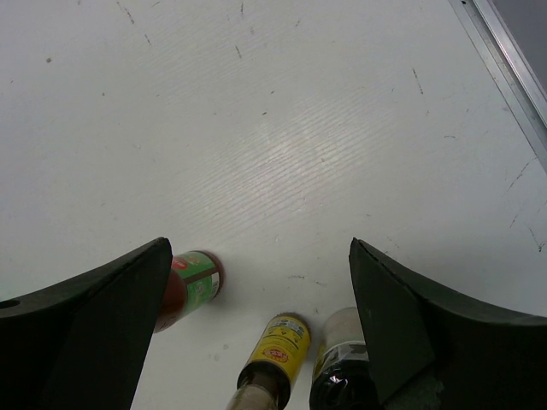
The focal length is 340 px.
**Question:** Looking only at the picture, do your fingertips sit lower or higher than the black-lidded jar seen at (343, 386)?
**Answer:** higher

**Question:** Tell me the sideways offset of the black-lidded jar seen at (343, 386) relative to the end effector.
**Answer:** 1.9 in to the right

